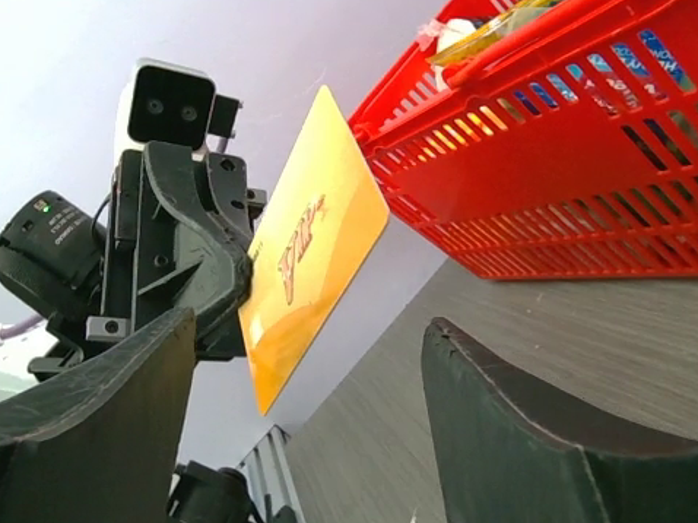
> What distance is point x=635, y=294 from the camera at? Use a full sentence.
The estimated depth of point x=635, y=294 from the camera is 0.471 m.
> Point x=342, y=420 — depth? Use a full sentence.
The estimated depth of point x=342, y=420 from the camera is 0.703 m.
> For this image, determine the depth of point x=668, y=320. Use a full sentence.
Looking through the camera, point x=668, y=320 is about 0.428 m away.
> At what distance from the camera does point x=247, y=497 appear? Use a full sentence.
From the lens, point x=247, y=497 is about 0.532 m away.
